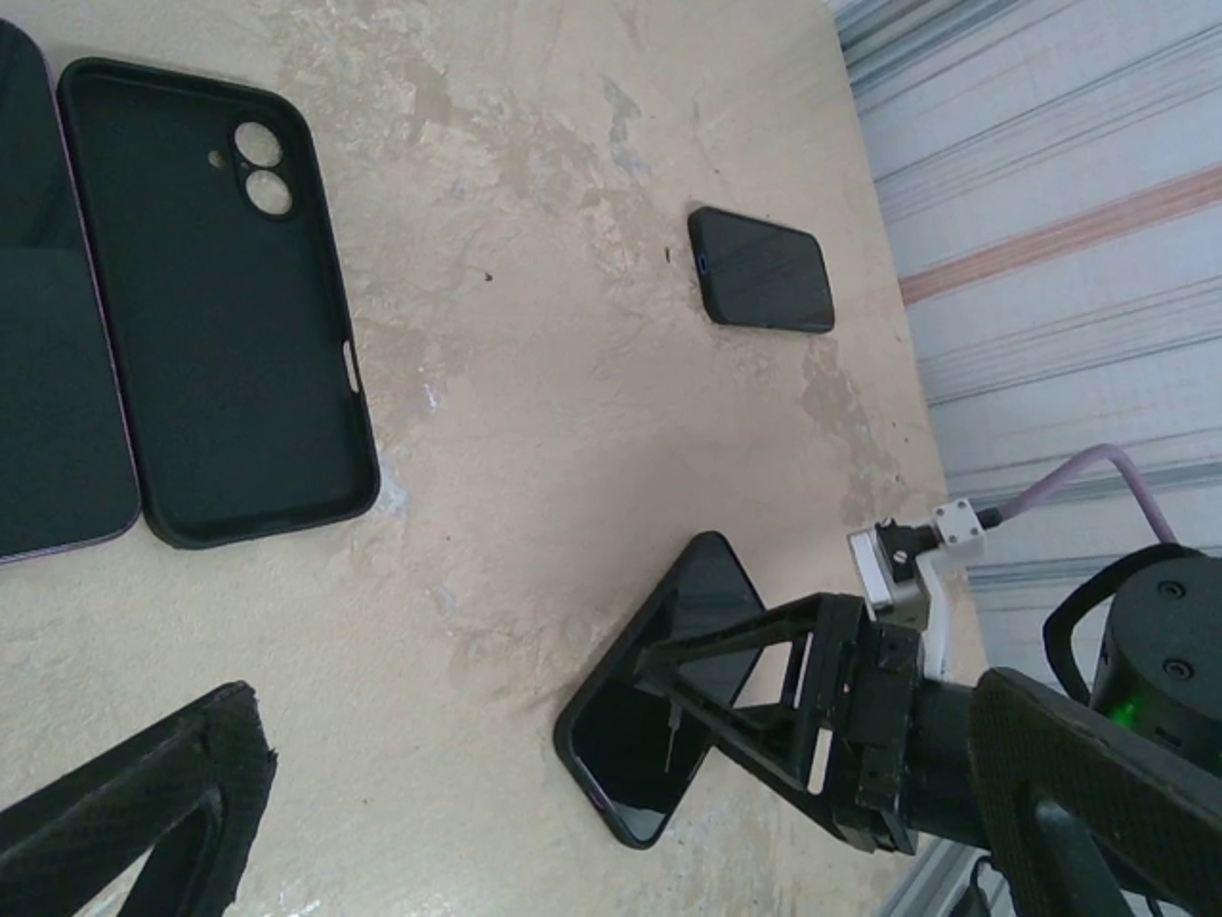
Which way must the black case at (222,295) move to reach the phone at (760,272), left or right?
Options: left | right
right
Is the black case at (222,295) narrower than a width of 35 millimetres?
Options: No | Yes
No
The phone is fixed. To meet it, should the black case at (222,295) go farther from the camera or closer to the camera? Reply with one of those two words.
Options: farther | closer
farther
